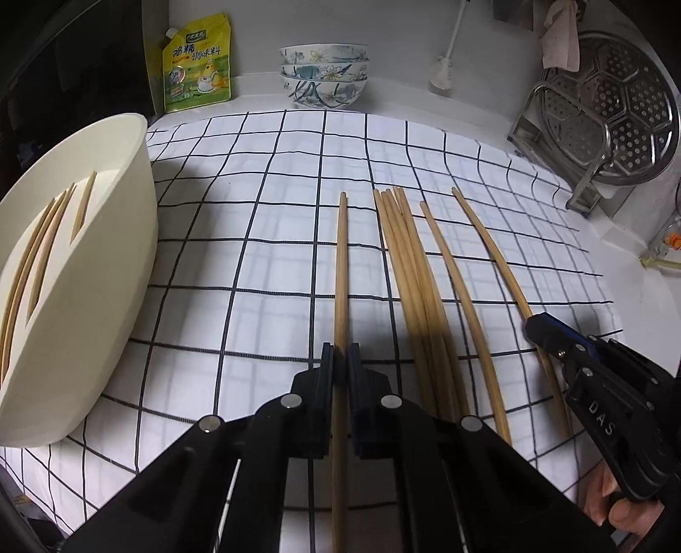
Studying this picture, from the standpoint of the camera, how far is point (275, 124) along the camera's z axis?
0.801 ft

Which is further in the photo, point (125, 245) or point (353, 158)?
point (353, 158)

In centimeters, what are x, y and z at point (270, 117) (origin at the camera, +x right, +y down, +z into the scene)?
(-8.0, -19.4, 24.7)

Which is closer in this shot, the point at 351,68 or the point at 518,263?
the point at 518,263

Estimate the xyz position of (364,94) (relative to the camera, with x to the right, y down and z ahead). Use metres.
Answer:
(0.041, -0.323, 0.353)

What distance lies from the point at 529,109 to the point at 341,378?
56.9cm

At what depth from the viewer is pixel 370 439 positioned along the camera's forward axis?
0.065 meters

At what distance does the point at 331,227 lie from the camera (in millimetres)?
180

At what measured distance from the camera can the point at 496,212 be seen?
0.745 feet

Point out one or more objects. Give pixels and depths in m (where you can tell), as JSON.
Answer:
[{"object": "cream plastic oval tub", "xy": [97, 306]}, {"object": "yellow-green seasoning pouch", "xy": [197, 64]}, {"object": "black grid", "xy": [276, 256], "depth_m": 0.162}, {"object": "perforated steel steamer plate", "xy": [613, 123]}]

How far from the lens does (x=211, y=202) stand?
0.182m

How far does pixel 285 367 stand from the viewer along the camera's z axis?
0.126 m

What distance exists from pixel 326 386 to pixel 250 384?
5.3cm

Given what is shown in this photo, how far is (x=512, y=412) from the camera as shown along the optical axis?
0.403 feet

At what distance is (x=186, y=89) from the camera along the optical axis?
0.280 m

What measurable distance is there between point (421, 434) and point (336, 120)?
29.7cm

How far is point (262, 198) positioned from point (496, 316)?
195 mm

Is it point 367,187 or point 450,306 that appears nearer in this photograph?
point 450,306
